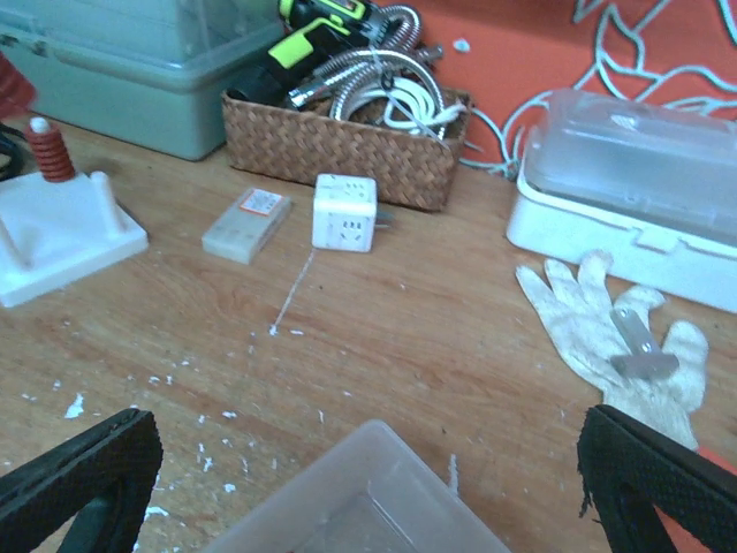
### The spot at <606, 476> is how far from the camera? Tell me briefly.
It's about 85 mm away.

### Measure the spot at <612, 513> to the spot at <379, 505>, straight line. Tell me briefly.
roughly 210 mm

### How far does the camera sit from the spot at <379, 505>? Tell me briefly.
Maybe 267 mm.

### Estimate the distance between the camera and the spot at <403, 174>. Tell me briefly.
About 468 mm from the camera.

### For this image, is the camera closer to the spot at <205, 217> or not, when compared with the spot at <612, 513>? (Y/N)
N

